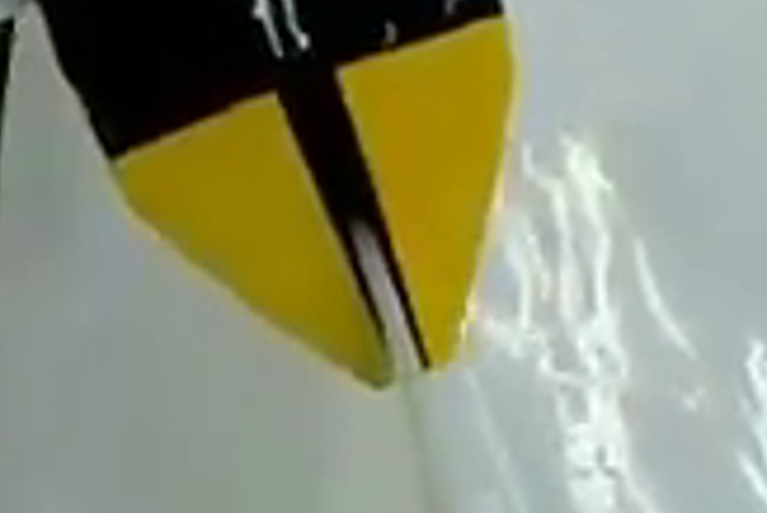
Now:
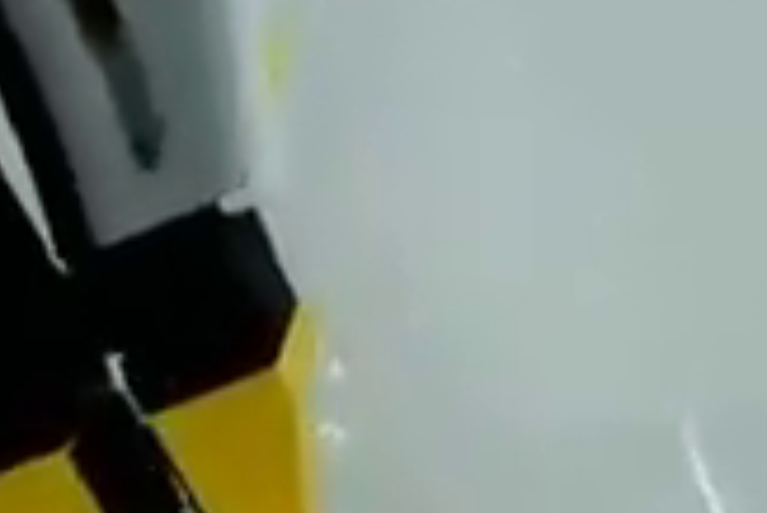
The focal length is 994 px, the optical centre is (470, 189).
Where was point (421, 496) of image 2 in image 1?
[531, 243]
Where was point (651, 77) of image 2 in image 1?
out of view
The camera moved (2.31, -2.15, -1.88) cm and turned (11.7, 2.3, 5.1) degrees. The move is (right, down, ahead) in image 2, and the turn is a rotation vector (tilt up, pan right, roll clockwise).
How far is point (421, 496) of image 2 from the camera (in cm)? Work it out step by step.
Same point in image 1: (531, 243)
Lens distortion: too large to triangulate
Depth by eye ~ 27.1 cm
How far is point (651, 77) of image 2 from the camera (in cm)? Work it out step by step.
Same point in image 1: out of view, so can't triangulate
Depth by eye ~ 40.8 cm
